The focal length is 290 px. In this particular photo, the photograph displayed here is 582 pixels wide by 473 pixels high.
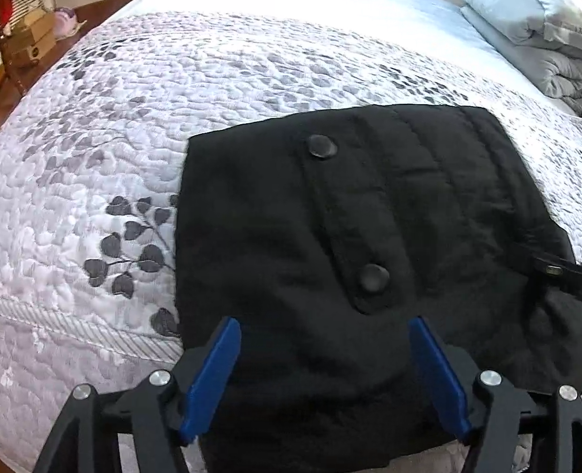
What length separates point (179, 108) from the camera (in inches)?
11.63

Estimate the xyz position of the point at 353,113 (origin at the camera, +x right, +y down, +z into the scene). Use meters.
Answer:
(0.044, -0.092, 0.201)

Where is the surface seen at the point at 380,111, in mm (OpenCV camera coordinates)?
(65, -96, 201)

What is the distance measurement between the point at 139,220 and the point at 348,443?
22.1cm

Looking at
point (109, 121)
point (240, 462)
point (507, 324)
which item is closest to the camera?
point (240, 462)

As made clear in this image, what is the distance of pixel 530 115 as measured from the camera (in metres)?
0.499

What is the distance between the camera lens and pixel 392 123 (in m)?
0.196

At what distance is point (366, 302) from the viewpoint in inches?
6.11

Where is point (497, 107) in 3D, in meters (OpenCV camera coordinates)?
(0.432, -0.287, 0.469)

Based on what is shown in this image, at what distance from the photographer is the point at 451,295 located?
0.158 m

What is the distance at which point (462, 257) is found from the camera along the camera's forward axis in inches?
6.47

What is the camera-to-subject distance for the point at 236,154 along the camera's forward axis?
0.191 m

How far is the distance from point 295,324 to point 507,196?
0.180 m

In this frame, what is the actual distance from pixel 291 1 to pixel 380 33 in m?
0.244

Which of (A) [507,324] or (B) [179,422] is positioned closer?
(B) [179,422]

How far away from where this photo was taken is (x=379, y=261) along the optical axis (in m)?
0.162

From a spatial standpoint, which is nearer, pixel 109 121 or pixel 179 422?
pixel 179 422

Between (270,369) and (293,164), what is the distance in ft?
0.405

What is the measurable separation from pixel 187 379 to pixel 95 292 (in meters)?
0.168

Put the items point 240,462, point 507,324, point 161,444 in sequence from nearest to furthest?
point 161,444 → point 240,462 → point 507,324

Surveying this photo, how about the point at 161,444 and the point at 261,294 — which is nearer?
the point at 161,444

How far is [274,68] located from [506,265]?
1.220 feet

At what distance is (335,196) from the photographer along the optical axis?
177 millimetres
